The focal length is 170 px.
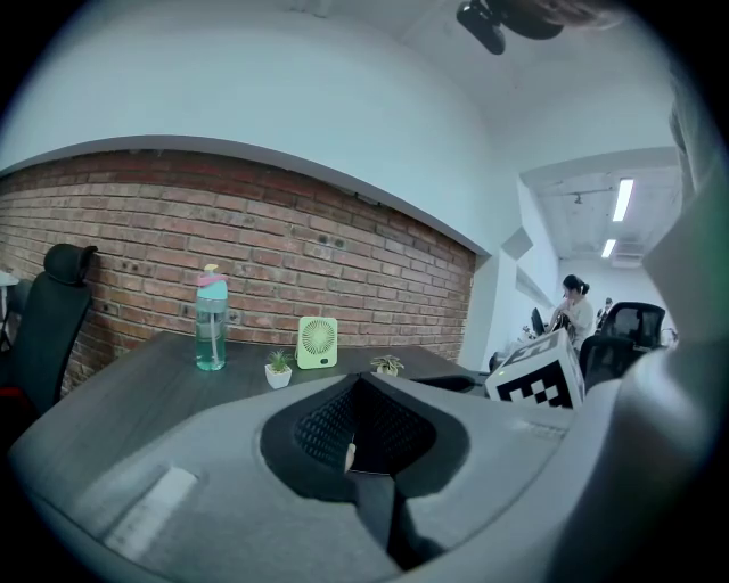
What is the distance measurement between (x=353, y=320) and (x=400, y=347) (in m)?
0.316

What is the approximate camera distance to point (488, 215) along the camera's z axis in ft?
3.337

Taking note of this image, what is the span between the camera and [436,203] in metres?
0.771

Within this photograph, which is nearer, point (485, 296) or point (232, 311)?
point (232, 311)

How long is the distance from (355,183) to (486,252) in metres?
1.004

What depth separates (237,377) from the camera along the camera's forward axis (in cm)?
36.3

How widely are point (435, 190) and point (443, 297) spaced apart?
638mm

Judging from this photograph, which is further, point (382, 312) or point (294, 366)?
point (382, 312)

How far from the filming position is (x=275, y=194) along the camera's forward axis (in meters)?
0.576

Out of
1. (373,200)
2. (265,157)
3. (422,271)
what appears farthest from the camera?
(422,271)

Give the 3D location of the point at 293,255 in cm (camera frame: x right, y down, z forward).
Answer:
(-27.3, -13.3, 63.3)

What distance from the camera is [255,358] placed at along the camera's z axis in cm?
48.8

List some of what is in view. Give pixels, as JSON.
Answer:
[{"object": "person", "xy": [570, 310]}]

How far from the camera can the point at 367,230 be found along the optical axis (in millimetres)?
767

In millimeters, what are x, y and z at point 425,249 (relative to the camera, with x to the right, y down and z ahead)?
(354, -229, 939)

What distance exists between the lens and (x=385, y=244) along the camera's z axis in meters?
0.816

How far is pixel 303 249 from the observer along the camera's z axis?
0.650 m

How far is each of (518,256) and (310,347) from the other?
1.664 metres
